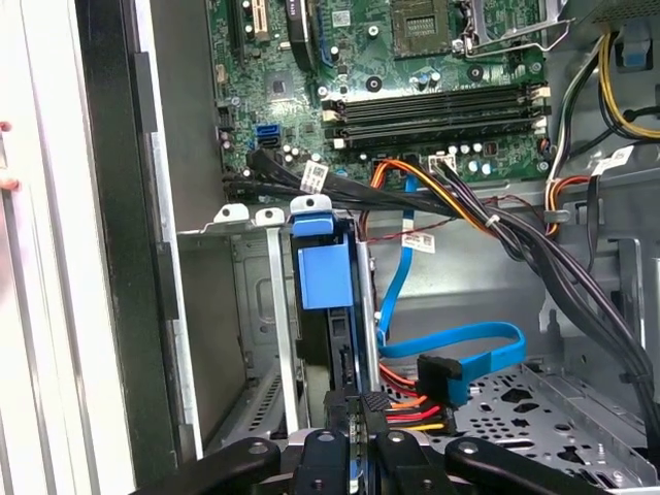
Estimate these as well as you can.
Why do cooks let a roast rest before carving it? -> Resting helps the meat hold on to its juices when it is cut.
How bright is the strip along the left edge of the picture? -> Very bright, nearly white
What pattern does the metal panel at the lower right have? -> Many punched holes
Please report the distance between the lens and the point located at (322, 270). Report lengths in m. -> 0.174 m from the camera.
What is the depth value of the power connector located at (441, 420) in m? -> It's about 0.178 m away.
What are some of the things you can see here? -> Circuit board, cables, memory slots, metal case, black gripper
Guess how far the spot at (242, 33) is from the lens. Report lengths in m. -> Roughly 0.307 m from the viewpoint.
